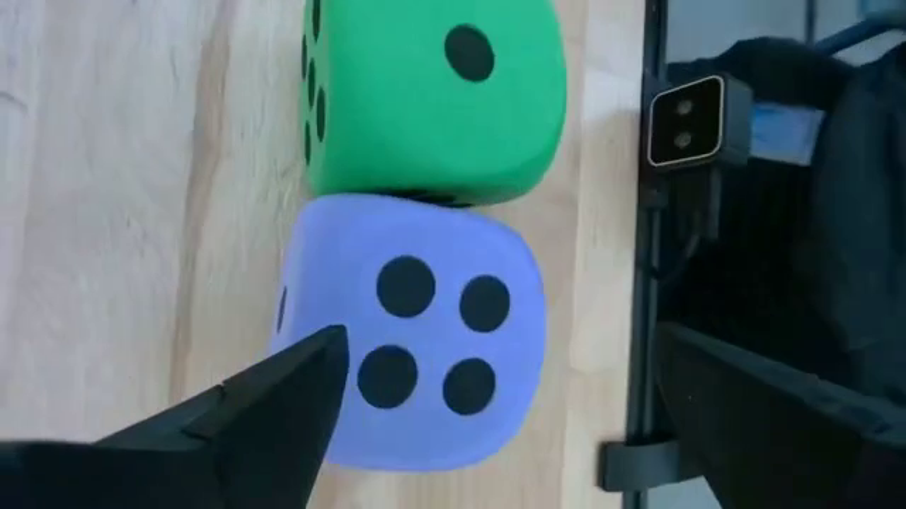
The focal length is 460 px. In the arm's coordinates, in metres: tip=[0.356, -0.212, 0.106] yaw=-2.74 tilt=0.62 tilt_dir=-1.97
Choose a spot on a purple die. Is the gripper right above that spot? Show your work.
Purple die: pixel (414, 270)
Spot straight below the gripper: (463, 333)
Gap right in the image ≈ -0.014 m
Gap up in the image ≈ 0.017 m
Image right, in the arm's axes = (cos(yaw), sin(yaw)) = (cos(-2.74), sin(-2.74)) = (-0.920, -0.391)
Image up, in the arm's axes = (-sin(yaw), cos(yaw)) = (0.391, -0.920)
Move = gap right · image right + gap up · image up = -0.014 · (-0.920, -0.391) + 0.017 · (0.391, -0.920) = (0.020, -0.010) m
Target = tip + move = (0.356, -0.212) + (0.020, -0.010) = (0.376, -0.222) m
Distance to move = √(0.020² + (-0.010)²) = 0.022 m
Lined up (within 0.02 m)? 0.022 ≥ 0.02, so no
